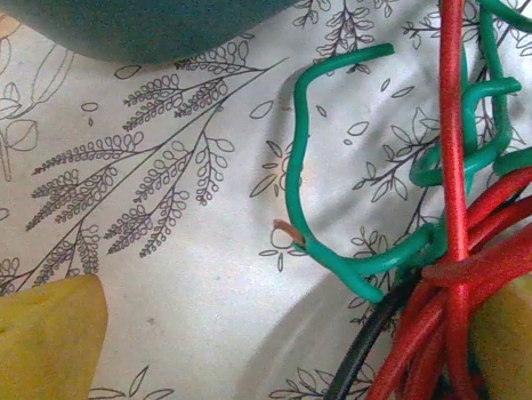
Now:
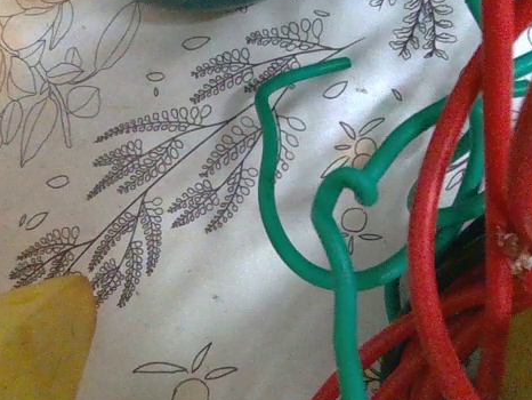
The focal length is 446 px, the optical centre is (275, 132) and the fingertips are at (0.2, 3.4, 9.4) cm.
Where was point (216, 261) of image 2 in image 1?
[150, 284]
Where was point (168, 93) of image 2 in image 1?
[102, 122]
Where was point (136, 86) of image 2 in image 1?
[71, 117]
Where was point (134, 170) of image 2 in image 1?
[71, 200]
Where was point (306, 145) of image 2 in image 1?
[235, 166]
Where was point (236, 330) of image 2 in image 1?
[172, 353]
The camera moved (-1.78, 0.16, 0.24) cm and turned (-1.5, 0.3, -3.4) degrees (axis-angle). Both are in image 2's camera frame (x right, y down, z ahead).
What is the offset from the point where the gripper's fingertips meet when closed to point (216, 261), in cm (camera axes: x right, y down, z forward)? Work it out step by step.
Match in image 1: (150, 284)
Lens distortion: small
Without the rotation = (150, 284) rotated by (1.5, -0.3, 3.4) degrees = (140, 264)
Shift in x = 140 − 216 = -76 px
Pixels from centre = 140 − 275 = -135 px
Depth = (focal length × move right − pixels from centre × move ahead) ÷ shift = (446 × (-1.78) − (-135) × 0.24) ÷ (-76) = (-793.88 − (-32.4)) ÷ (-76) = -761.48 ÷ (-76) = 10.0 cm
Right of the camera = (x − centre x) × depth ÷ focal length = (216 − 275) × 10.0 ÷ 446 = -1.3 cm
Down from the camera = (y − centre y) × depth ÷ focal length = (261 − 132) × 10.0 ÷ 446 = 2.9 cm
Offset = (right, down, depth) − fingertips = (-1.3, 2.9, 10.0) − (0.2, 3.4, 9.4) = (-1.5, -0.5, 0.6) cm
Between the fingers? maybe
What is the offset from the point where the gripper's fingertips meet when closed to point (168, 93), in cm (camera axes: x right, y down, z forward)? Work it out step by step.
Match in image 1: (102, 122)
Lens distortion: small
Without the rotation = (102, 122) rotated by (1.5, -0.3, 3.4) degrees = (100, 100)
Shift in x = 100 − 168 = -68 px
Pixels from centre = 100 − 275 = -175 px
Depth = (focal length × move right − pixels from centre × move ahead) ÷ shift = (446 × (-1.78) − (-175) × 0.24) ÷ (-68) = (-793.88 − (-42)) ÷ (-68) = -751.88 ÷ (-68) = 11.1 cm
Right of the camera = (x − centre x) × depth ÷ focal length = (168 − 275) × 11.1 ÷ 446 = -2.7 cm
Down from the camera = (y − centre y) × depth ÷ focal length = (93 − 132) × 11.1 ÷ 446 = -1.0 cm
Offset = (right, down, depth) − fingertips = (-2.7, -1.0, 11.1) − (0.2, 3.4, 9.4) = (-2.9, -4.4, 1.7) cm
Between the fingers? no
